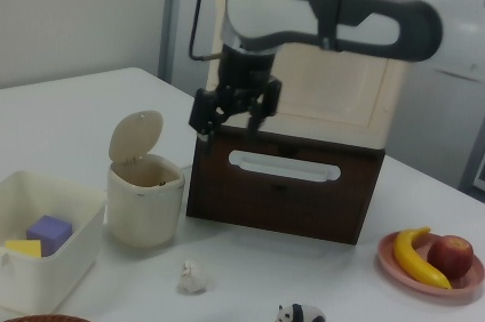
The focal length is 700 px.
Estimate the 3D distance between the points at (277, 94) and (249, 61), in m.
0.116
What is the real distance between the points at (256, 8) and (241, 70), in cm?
18.7
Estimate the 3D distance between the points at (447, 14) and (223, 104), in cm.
38.4
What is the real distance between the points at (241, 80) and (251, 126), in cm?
12.5
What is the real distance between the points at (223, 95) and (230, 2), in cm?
20.4
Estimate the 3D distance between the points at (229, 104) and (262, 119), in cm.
8.3
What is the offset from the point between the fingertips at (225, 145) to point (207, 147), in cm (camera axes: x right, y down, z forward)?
-3.1, 0.8, -3.6
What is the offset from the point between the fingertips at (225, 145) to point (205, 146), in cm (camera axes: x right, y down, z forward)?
-3.4, 0.6, -3.4
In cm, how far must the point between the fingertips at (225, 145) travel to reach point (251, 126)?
4.9
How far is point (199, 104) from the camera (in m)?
0.984
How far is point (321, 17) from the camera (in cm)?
72.1
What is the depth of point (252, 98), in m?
1.005
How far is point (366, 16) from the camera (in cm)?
68.9
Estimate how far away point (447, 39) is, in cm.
66.1
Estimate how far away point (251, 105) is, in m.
1.019
